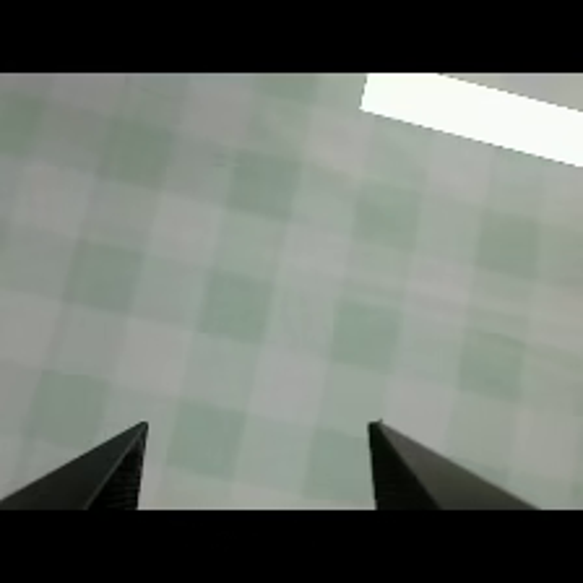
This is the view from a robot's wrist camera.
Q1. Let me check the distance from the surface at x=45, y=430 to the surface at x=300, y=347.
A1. 5.9 inches

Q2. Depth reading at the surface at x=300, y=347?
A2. Around 13.8 inches.

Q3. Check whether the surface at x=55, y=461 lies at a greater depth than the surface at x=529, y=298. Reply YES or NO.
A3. NO

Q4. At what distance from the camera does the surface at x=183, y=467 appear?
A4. Maybe 13.0 inches.

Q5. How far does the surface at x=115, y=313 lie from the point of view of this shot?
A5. Close to 13.5 inches.

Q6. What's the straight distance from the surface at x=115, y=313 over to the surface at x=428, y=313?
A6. roughly 7.4 inches

